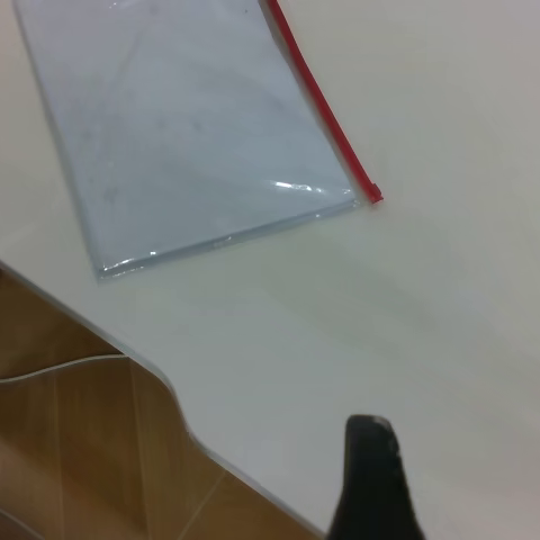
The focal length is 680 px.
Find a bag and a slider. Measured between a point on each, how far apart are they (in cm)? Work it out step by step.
Bag: pixel (183, 123), depth ≈ 58.3 cm
Slider: pixel (374, 196), depth ≈ 56.4 cm
Offset across the image ≈ 17.1 cm
Depth offset = 58.3 - 56.4 = 1.9 cm
Total distance = √(offset across the image² + depth offset²) = √(17.1² + 1.9²) = 17.2 cm
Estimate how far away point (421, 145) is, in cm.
59.6
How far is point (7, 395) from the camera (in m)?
1.267
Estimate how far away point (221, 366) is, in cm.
48.5
